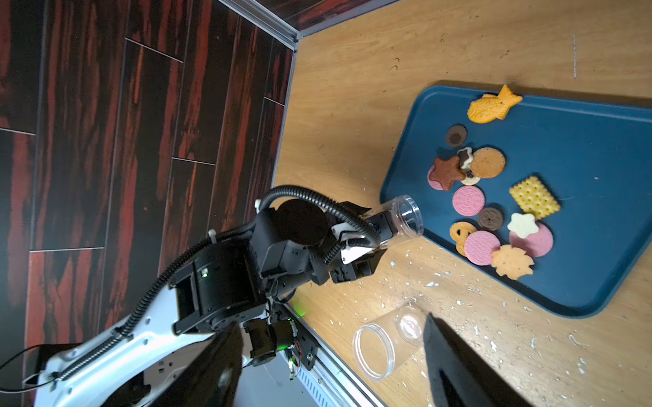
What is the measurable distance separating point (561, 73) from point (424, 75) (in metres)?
0.184

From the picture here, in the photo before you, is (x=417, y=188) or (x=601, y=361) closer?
(x=601, y=361)

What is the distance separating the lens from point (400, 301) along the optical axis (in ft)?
1.376

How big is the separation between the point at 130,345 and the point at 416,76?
53.1 centimetres

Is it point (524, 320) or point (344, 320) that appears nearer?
point (524, 320)

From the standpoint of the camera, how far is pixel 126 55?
0.531m

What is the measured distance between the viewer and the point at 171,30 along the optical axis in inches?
22.41

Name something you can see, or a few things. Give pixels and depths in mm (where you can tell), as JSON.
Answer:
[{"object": "blue tray", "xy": [608, 173], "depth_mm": 246}, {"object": "clear jar", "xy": [401, 222]}]

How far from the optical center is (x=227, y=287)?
0.756 feet

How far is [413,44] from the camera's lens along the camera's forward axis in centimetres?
42.4

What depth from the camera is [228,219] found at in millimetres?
774

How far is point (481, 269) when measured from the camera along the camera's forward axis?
1.048 ft

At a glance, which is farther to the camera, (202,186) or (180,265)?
(202,186)

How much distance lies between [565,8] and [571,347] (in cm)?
37.8

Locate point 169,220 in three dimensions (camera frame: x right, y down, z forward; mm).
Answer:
(-438, 43, 664)

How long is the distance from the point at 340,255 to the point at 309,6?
0.603 m

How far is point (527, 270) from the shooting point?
283 millimetres

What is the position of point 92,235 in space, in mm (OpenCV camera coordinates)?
(-553, 70, 568)
